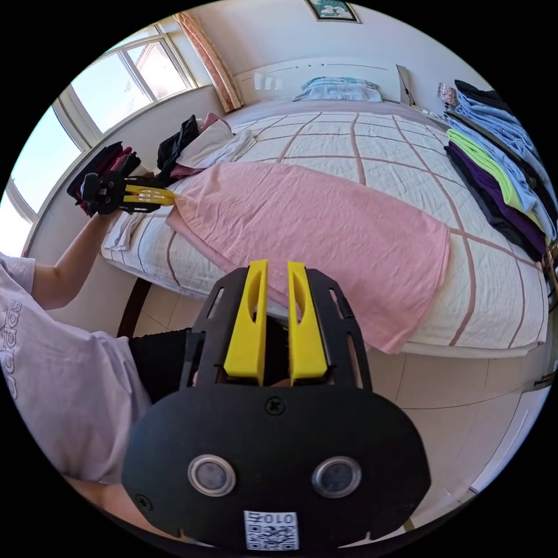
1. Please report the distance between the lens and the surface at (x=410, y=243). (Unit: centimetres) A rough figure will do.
16 centimetres
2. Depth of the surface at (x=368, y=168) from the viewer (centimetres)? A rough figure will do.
24 centimetres
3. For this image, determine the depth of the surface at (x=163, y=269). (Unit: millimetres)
333 millimetres
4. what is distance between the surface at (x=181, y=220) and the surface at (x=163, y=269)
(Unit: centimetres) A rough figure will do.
14 centimetres
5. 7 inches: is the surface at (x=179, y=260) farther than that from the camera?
yes
